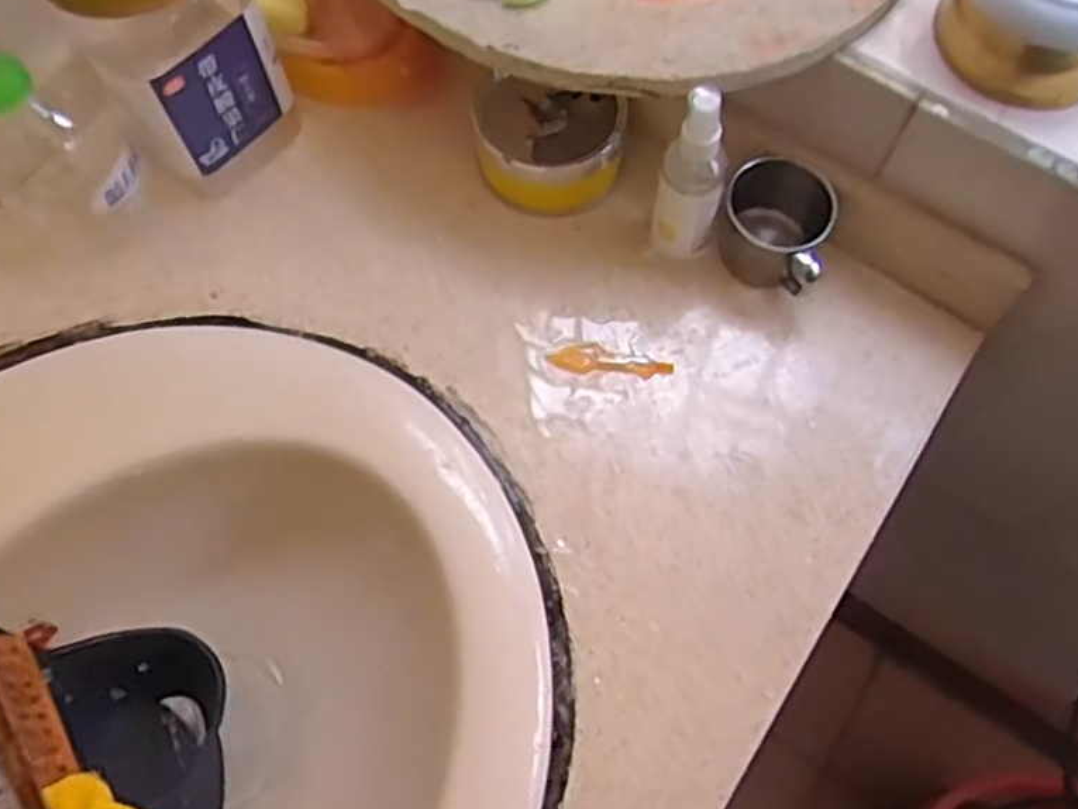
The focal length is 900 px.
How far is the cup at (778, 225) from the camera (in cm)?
57.0
